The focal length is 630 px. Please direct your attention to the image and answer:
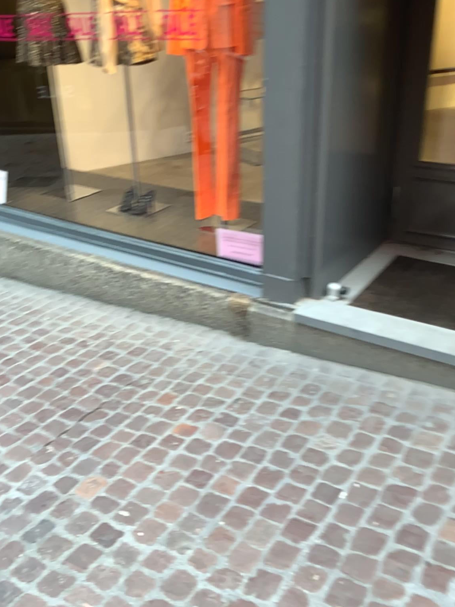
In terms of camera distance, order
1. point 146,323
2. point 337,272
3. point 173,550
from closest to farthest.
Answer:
point 173,550, point 337,272, point 146,323

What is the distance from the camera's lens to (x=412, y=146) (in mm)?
3472

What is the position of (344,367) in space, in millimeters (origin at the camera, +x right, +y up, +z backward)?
(526, -291, -2862)

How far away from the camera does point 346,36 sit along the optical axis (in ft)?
9.03

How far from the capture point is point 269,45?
2551 millimetres

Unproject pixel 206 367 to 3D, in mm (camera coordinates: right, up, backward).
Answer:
(-99, -305, -3001)

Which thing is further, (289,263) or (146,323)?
(146,323)

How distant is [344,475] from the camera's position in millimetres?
2255

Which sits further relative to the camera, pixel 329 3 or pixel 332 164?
pixel 332 164

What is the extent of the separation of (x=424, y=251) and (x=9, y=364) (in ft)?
7.58

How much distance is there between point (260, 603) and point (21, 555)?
2.61ft

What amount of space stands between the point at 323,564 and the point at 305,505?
259mm

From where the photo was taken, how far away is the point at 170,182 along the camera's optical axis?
4924mm

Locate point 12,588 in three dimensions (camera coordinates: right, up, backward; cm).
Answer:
(-65, -87, -192)

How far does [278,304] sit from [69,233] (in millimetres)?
1586

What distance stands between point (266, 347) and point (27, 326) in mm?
1423

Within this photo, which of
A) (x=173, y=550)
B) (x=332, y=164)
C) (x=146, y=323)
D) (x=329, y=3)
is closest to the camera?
(x=173, y=550)

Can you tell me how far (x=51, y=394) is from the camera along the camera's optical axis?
2.91m

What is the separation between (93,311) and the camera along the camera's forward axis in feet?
12.2

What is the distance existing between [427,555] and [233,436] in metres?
0.87

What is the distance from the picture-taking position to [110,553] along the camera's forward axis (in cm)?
202

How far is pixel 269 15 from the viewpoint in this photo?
8.23 ft

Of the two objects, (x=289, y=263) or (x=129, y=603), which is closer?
(x=129, y=603)
